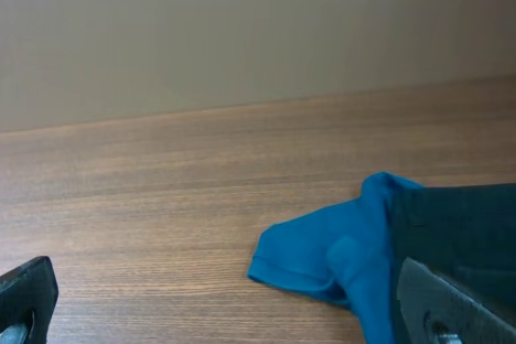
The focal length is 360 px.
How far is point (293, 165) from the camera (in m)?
0.448
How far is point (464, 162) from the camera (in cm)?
40.4
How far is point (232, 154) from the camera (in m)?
0.490
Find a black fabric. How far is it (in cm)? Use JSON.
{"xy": [501, 235], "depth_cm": 27.7}
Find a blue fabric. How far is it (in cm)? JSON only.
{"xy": [344, 276], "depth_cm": 26.0}
